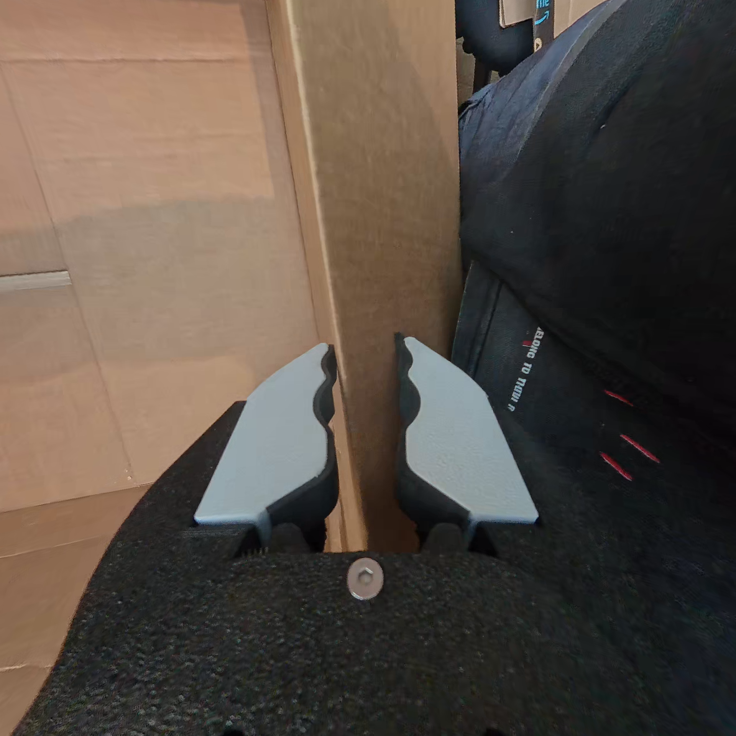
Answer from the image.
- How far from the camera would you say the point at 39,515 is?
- 0.214m
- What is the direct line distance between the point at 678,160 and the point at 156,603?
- 0.184m
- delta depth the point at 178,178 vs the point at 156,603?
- 0.133m
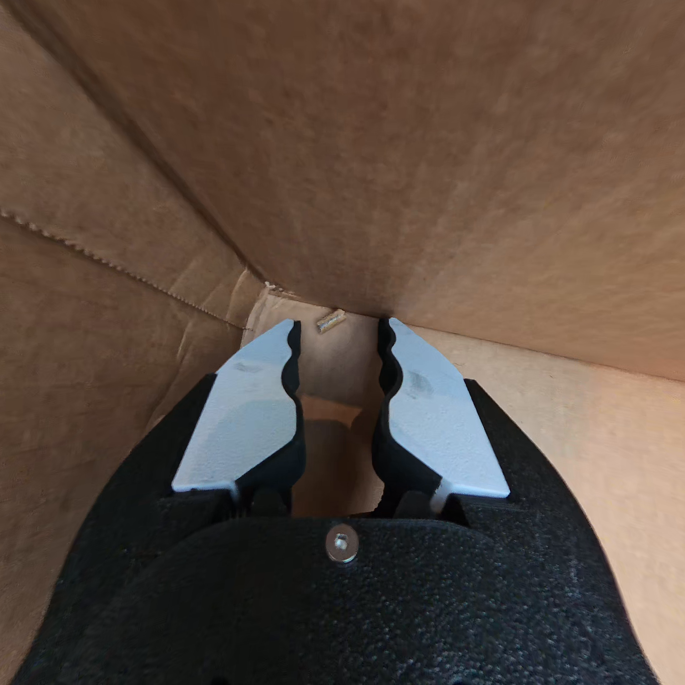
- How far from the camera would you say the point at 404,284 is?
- 0.094m
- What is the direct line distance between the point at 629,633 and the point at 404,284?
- 0.084m
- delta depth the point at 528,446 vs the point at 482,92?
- 0.038m
